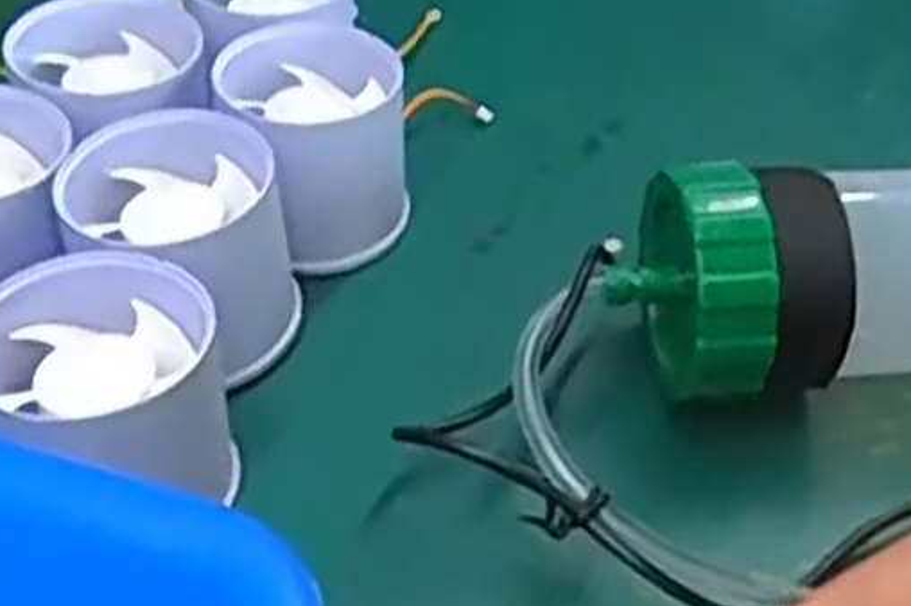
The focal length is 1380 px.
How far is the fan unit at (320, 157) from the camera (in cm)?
39.3
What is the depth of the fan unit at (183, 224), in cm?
34.7
